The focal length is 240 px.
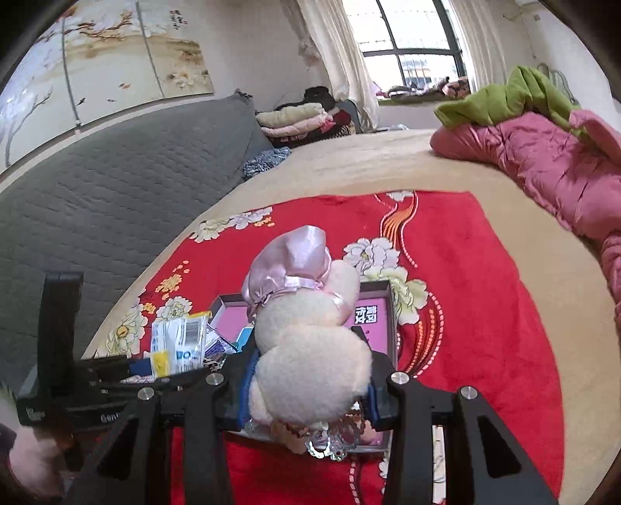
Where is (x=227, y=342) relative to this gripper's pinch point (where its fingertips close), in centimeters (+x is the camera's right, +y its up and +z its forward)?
(-12.2, -6.8, 20.1)

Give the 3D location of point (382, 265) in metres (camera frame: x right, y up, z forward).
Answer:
(0.124, 0.010, 0.386)

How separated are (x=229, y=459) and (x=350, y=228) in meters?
0.46

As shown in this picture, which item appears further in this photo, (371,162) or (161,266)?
(371,162)

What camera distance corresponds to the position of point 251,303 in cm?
11.2

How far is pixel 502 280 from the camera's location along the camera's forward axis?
0.27 meters

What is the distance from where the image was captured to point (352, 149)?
1.13 metres

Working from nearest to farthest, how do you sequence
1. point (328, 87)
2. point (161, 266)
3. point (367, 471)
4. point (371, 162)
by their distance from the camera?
point (367, 471) → point (161, 266) → point (371, 162) → point (328, 87)

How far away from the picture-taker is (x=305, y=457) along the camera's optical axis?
190mm

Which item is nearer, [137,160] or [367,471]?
[367,471]

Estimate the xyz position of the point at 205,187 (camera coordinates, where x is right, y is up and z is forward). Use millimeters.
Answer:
(-489, 399, 1006)

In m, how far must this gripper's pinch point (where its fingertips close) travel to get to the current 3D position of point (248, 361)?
0.05

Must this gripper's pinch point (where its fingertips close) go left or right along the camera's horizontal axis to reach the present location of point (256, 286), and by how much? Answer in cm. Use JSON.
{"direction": "left", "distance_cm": 2.6}

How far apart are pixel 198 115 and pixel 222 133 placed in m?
0.20

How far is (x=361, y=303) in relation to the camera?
0.34 metres

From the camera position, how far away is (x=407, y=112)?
2.02 m

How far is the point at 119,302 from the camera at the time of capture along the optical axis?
553mm

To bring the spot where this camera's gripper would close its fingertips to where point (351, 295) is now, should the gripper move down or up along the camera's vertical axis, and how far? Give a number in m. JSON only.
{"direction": "up", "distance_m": 0.025}

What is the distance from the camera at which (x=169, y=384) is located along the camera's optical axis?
0.14 m

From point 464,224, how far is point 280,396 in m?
0.47

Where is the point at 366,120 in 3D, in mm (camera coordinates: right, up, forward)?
(602, 1552, 2037)

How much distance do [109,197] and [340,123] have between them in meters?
1.76

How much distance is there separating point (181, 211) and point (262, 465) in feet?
3.11

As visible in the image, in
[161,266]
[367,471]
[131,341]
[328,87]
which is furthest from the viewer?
[328,87]

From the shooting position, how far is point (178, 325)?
20.1 centimetres

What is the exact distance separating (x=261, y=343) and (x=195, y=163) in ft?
3.75

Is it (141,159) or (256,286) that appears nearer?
(256,286)
